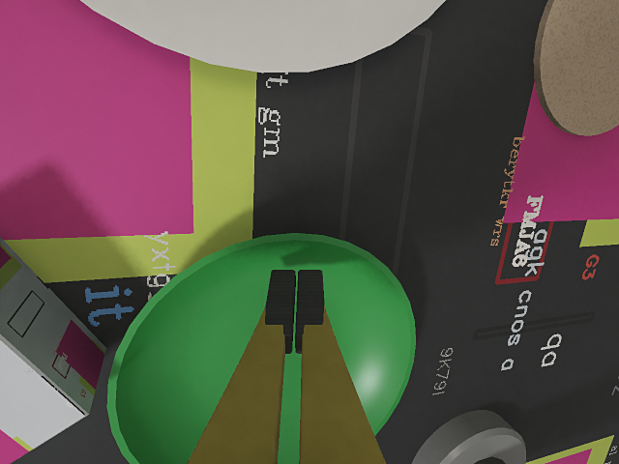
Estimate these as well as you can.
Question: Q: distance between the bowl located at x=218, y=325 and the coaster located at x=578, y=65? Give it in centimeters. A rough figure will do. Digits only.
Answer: 23

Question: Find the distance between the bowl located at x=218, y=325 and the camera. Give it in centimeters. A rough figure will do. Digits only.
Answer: 18

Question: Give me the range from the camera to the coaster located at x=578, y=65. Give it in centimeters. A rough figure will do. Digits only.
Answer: 20

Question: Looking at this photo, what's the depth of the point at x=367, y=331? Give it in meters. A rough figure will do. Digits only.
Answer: 0.20

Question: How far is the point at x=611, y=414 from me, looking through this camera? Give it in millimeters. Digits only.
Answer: 338

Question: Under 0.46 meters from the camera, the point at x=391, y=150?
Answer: Yes

